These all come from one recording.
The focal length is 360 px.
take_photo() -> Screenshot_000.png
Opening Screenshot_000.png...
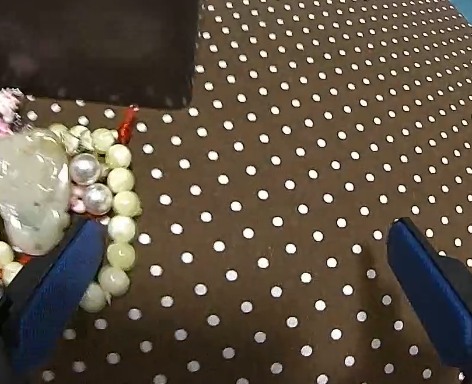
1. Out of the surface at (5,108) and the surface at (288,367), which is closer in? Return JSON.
{"value": "surface at (288,367)"}
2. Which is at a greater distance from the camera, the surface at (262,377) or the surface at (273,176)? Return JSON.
{"value": "surface at (273,176)"}
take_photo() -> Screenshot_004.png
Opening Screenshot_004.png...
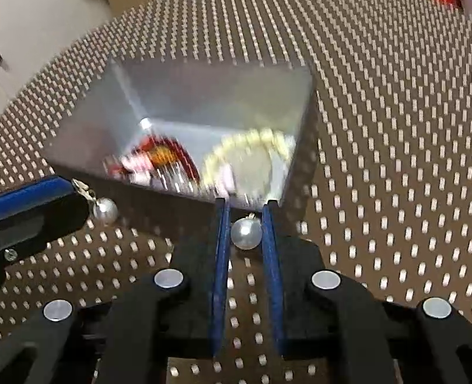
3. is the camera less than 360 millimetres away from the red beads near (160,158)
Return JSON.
{"value": true}
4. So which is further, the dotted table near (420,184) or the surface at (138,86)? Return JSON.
{"value": "surface at (138,86)"}
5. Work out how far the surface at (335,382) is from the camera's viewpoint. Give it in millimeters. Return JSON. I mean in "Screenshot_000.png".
{"value_mm": 110}
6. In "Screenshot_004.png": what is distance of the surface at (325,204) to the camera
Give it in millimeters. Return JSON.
{"value_mm": 222}
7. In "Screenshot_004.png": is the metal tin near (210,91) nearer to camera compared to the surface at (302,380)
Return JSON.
{"value": false}
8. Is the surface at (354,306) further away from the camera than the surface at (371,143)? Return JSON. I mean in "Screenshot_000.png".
{"value": false}
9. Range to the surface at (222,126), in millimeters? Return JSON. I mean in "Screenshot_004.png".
{"value_mm": 262}
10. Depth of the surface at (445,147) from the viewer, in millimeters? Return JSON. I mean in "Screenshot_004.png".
{"value_mm": 222}
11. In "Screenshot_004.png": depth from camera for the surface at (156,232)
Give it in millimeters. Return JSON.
{"value_mm": 224}
